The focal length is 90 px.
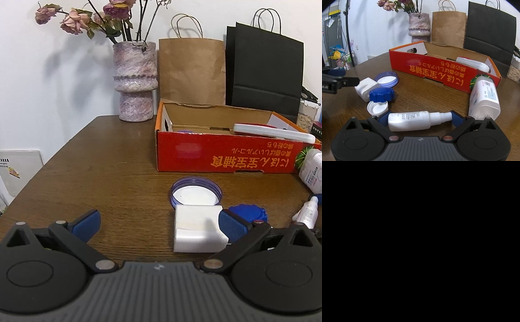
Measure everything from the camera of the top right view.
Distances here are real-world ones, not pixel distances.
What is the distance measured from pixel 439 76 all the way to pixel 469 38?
284 millimetres

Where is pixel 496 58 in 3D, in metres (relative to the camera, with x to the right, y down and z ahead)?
(0.341, -0.140, 0.298)

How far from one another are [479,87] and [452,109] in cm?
6.9

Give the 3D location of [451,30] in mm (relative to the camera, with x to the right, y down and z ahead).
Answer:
(155, -307, 385)

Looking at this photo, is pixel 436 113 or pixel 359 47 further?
pixel 359 47

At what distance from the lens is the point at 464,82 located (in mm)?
196

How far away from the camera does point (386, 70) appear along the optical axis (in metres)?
0.303

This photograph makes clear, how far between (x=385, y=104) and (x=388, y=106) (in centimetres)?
1.9

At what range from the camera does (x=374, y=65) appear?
0.347 metres

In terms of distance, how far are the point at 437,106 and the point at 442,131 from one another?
54mm

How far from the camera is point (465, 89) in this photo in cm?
20.6

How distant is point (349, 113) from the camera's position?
0.493 feet

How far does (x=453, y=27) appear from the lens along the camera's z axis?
37.3 centimetres

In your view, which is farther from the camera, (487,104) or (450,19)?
(450,19)

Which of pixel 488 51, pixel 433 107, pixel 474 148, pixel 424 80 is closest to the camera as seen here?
pixel 474 148

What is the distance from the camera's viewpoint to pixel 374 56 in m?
0.981

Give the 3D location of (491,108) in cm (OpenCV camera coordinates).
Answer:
(9.6, 2.6, 9.7)

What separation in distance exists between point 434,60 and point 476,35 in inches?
11.56

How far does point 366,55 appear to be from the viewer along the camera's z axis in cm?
109.5

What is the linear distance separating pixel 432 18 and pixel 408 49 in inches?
13.17

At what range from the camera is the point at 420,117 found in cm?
11.2

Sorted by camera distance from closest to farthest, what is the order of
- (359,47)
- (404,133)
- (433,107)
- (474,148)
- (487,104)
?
(474,148), (487,104), (404,133), (433,107), (359,47)

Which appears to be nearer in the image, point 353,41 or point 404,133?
point 404,133
